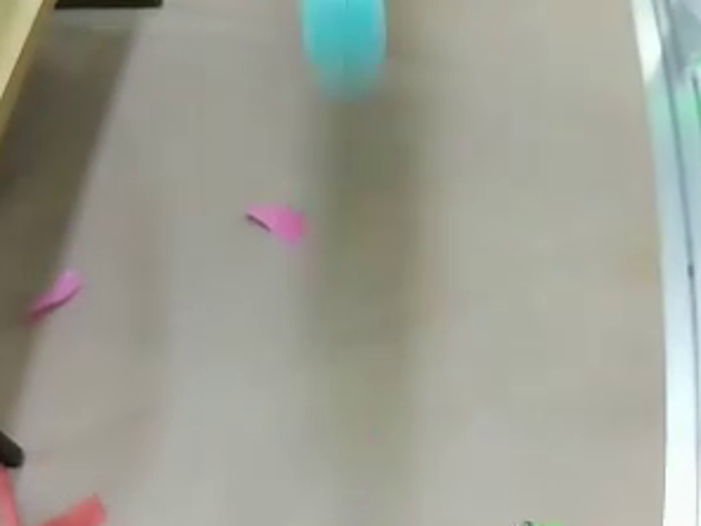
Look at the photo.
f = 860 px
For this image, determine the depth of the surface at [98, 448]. 50.2 cm
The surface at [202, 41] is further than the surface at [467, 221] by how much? 8.9 cm
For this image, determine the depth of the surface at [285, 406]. 51.7 cm
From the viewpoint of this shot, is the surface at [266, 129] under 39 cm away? Nope
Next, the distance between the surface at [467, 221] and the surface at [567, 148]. 10.2 cm
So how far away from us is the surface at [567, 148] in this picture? 61.3 cm
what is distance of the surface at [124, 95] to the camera 64.3 cm
